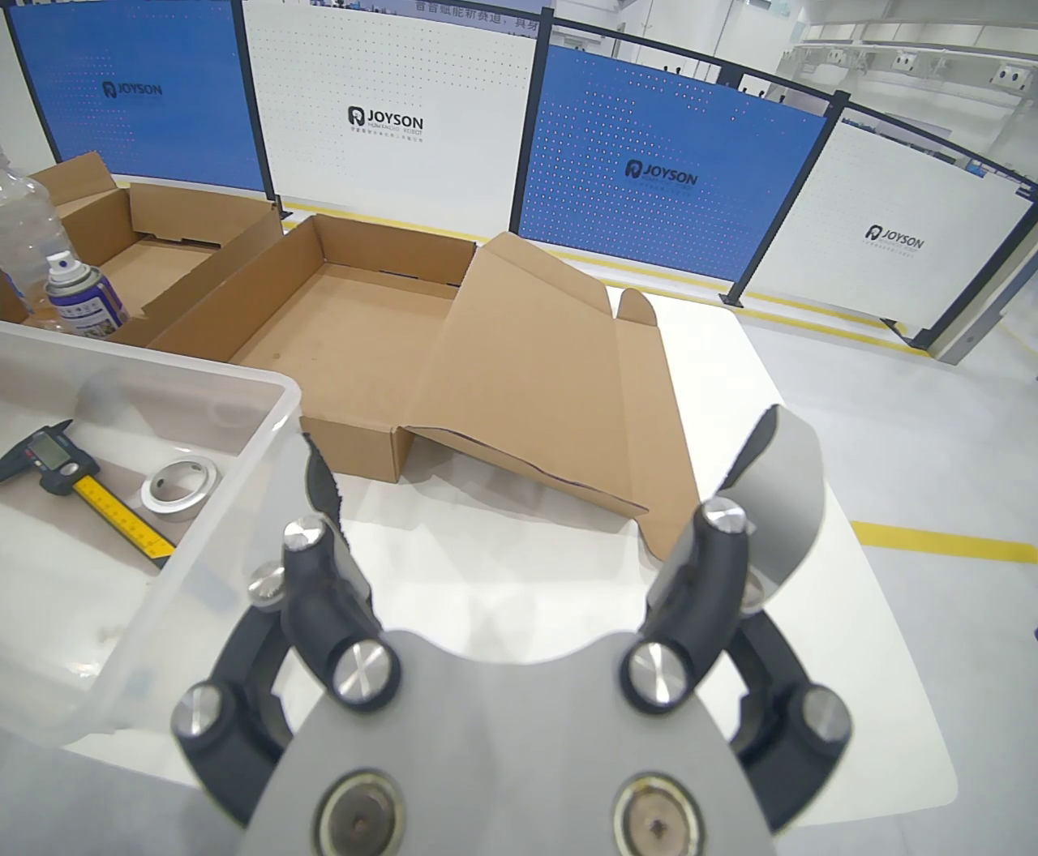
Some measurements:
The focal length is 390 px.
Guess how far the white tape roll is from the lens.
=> 273 mm.
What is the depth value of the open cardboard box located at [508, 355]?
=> 367 mm.
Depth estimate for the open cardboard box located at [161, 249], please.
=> 485 mm.
